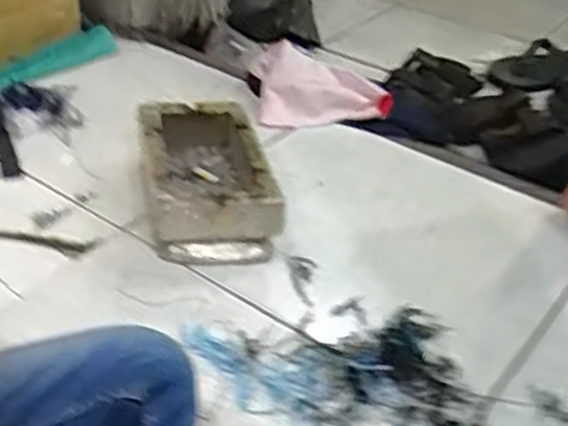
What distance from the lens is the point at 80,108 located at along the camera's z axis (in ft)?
3.298

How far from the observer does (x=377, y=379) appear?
66.0 centimetres

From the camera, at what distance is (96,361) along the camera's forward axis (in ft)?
1.577

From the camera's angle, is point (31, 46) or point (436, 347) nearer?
point (436, 347)

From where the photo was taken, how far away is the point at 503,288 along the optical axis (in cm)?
81.9

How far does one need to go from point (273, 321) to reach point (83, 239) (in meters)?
0.224

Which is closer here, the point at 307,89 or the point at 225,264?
the point at 225,264

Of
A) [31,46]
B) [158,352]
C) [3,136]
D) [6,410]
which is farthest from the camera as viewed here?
[31,46]

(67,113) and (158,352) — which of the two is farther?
(67,113)

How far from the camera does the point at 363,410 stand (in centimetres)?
64.3

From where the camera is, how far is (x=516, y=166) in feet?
3.801

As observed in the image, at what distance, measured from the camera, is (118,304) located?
0.710 metres

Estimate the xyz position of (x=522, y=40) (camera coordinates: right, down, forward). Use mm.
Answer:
(429, -313, 1497)

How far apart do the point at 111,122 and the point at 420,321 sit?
1.597 feet

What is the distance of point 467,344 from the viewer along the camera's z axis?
2.399 feet

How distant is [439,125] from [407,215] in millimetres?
387

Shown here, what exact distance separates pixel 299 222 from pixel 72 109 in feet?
1.148

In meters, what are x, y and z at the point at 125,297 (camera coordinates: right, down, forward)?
(-0.152, 0.081, 0.716)

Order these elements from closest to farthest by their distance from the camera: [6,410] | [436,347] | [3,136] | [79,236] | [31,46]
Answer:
[6,410] → [436,347] → [79,236] → [3,136] → [31,46]

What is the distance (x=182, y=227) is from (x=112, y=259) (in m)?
0.088

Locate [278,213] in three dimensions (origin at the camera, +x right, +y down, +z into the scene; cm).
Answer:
(-0.7, 0.1, 75.3)

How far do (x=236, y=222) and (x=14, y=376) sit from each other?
318 mm

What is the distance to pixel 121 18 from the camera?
3.887 ft
